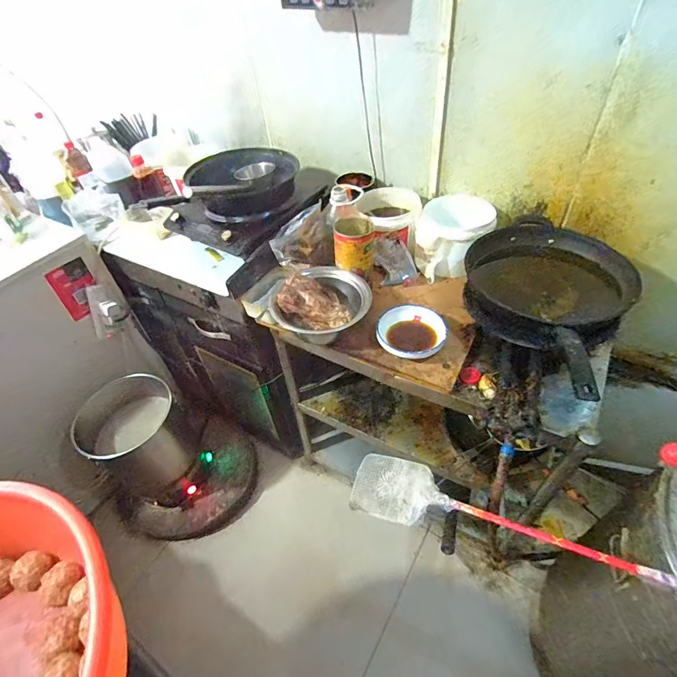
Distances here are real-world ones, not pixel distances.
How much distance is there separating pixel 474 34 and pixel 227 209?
0.74 meters

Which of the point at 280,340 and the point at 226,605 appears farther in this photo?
the point at 226,605

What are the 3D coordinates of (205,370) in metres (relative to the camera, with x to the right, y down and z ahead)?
(-0.523, 0.127, 1.487)

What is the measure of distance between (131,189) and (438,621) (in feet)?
5.78

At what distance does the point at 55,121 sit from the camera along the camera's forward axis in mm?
1861

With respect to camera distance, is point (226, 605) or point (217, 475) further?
point (217, 475)

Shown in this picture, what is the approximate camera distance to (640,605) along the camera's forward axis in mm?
675

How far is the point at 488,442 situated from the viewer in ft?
3.37

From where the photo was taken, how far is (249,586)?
4.480 ft

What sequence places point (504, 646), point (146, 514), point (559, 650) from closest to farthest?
1. point (559, 650)
2. point (504, 646)
3. point (146, 514)

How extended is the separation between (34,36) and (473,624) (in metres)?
2.93

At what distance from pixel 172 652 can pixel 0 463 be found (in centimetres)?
81.3

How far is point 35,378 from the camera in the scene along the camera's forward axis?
3.945ft

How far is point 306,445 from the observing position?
1524mm

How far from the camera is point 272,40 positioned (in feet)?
3.77

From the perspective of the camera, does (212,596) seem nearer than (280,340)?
No

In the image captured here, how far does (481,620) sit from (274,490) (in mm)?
857

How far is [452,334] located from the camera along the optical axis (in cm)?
96.3

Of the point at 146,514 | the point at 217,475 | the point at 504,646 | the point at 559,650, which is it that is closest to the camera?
the point at 559,650

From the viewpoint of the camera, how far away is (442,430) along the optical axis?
1114 mm

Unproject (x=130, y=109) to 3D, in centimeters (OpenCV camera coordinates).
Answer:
(-80.8, -88.2, 150.4)

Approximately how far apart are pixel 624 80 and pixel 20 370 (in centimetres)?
172.2

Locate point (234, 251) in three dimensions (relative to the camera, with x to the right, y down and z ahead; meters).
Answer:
(-0.275, -0.227, 1.021)
